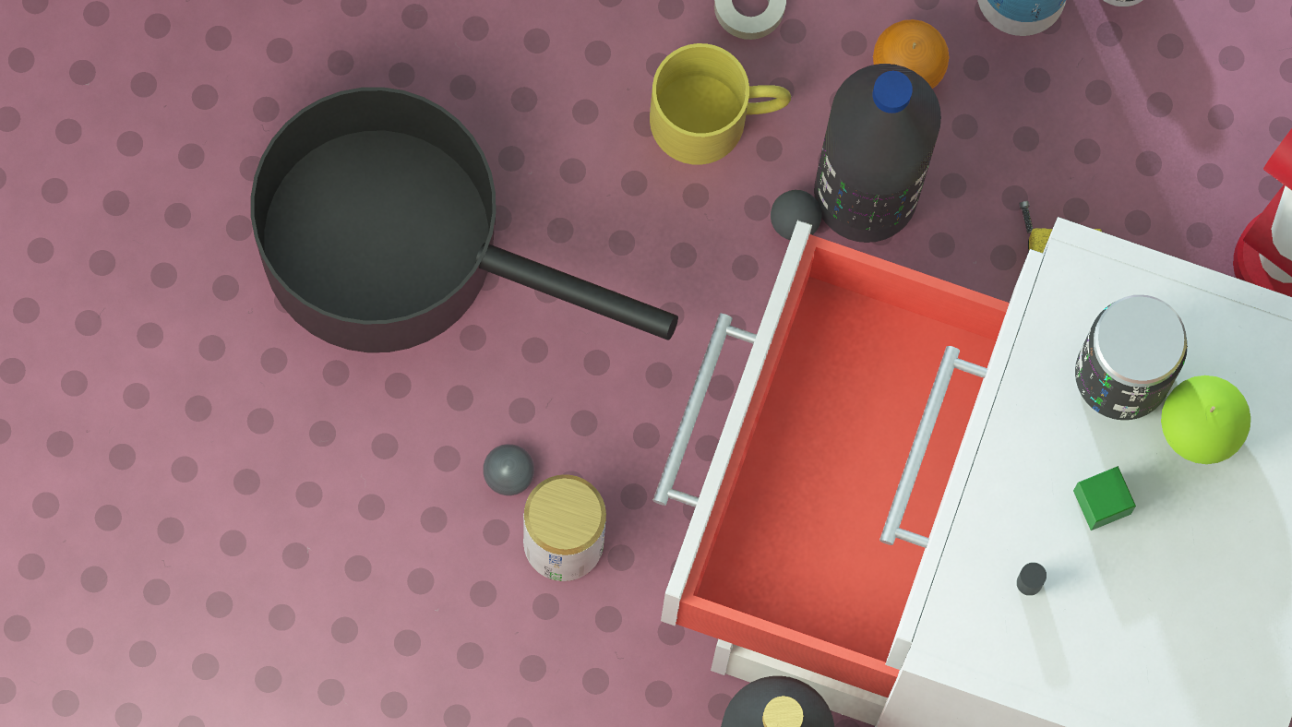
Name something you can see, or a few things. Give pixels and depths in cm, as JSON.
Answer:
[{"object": "ball", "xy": [508, 470], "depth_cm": 421.7}, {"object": "pot", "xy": [393, 225], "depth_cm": 430.0}]

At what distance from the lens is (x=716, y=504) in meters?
3.995

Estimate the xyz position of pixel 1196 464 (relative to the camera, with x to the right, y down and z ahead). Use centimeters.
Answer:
(40.9, 7.5, 382.5)

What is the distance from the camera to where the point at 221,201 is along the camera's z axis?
14.126 feet

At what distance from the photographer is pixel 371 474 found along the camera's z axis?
167.57 inches

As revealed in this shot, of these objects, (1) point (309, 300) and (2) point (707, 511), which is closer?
(2) point (707, 511)

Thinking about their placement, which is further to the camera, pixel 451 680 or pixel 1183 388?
pixel 451 680

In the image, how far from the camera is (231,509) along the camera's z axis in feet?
13.932

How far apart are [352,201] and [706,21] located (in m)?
0.338

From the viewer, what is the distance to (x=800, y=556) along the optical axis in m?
4.086

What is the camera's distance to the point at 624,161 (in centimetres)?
432.2

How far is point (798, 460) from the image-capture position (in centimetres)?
410.4

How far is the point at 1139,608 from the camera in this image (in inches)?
149.58

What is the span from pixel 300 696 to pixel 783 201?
0.572 m

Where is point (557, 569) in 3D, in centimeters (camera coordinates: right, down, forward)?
(-7.2, 16.8, 418.8)

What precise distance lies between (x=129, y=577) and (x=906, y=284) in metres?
0.695

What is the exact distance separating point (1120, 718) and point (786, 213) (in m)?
0.667
